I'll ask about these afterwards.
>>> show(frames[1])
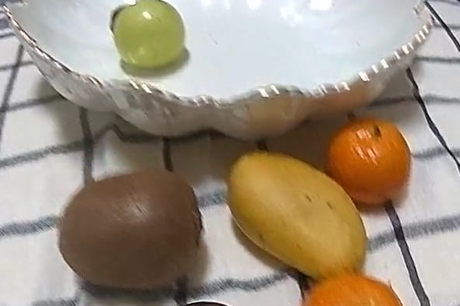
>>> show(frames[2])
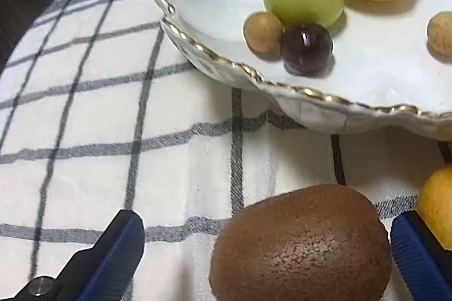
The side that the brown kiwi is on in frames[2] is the right.
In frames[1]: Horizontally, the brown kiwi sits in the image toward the left.
